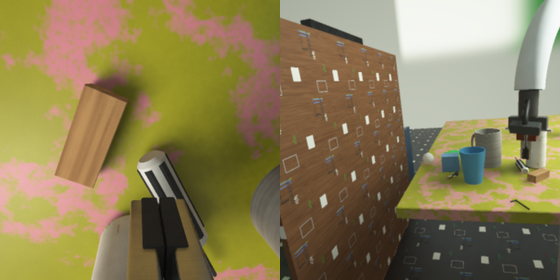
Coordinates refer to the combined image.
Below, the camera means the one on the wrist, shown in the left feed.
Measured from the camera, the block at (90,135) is 0.116 meters away.
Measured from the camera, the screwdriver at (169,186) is 0.126 meters away.
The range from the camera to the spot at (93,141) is 0.117 meters.
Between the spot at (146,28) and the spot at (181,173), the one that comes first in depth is the spot at (146,28).
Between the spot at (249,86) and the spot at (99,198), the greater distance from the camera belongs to the spot at (99,198).
